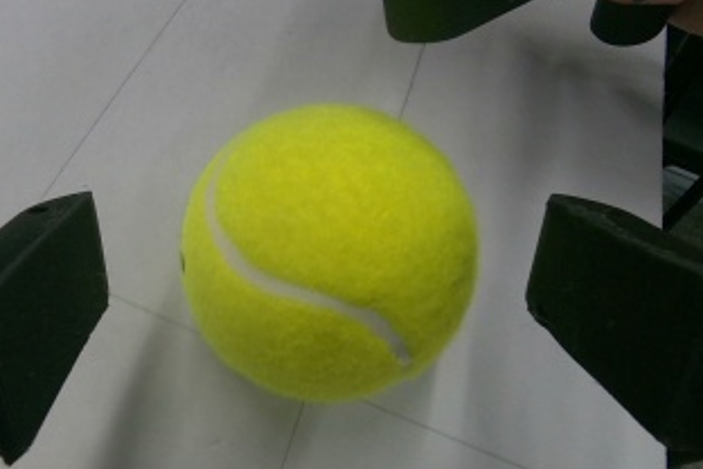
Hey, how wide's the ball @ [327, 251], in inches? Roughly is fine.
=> Approximately 2 inches.
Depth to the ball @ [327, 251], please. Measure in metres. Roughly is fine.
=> The ball @ [327, 251] sits about 0.08 metres away.
